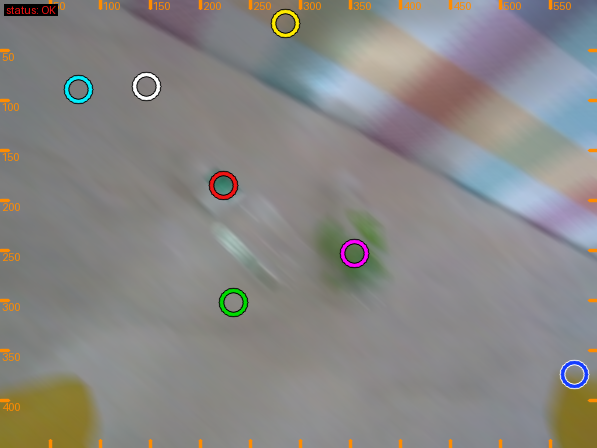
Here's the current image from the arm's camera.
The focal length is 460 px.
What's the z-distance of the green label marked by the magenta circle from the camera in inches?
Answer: 20.1
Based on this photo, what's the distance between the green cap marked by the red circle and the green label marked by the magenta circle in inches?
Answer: 6.3
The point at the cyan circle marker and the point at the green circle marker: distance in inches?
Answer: 11.1
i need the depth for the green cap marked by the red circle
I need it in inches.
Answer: 18.7
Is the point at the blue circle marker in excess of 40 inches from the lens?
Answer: No
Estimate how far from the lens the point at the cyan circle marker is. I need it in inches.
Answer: 19.5
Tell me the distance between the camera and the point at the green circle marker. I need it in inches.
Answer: 18.9
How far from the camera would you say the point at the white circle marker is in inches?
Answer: 21.2
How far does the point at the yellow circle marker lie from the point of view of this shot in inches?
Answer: 21.8
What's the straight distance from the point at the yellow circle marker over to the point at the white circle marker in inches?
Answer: 7.1
